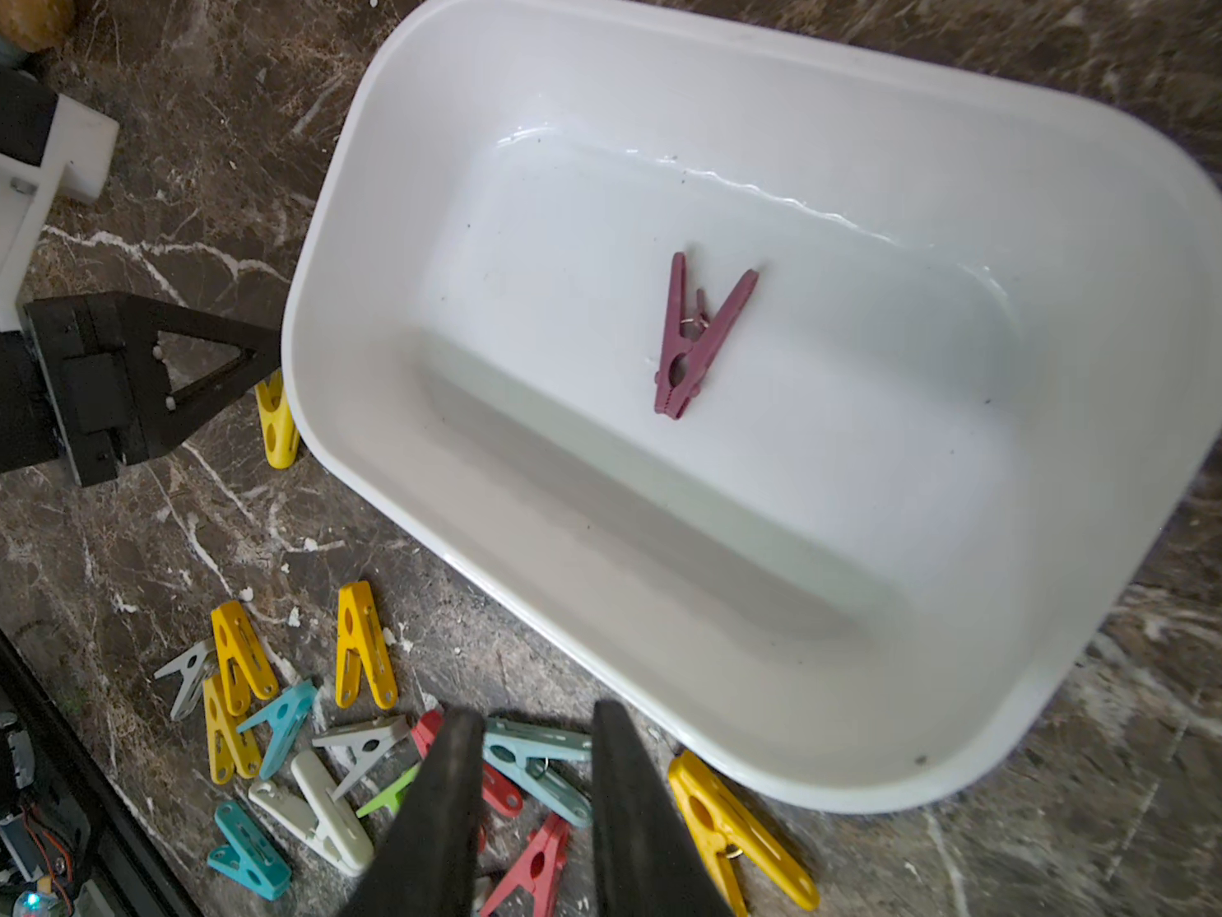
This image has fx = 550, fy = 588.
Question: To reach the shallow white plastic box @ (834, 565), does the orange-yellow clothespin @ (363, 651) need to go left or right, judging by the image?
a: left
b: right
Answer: b

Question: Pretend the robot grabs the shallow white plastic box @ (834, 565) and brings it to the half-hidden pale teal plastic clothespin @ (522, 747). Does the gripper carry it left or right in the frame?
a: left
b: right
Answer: a

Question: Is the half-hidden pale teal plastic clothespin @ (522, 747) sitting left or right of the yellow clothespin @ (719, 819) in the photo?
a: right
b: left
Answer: b

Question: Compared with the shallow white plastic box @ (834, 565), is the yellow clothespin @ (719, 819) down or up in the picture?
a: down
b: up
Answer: a

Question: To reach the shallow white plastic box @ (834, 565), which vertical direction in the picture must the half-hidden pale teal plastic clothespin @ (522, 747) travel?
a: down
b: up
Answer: b

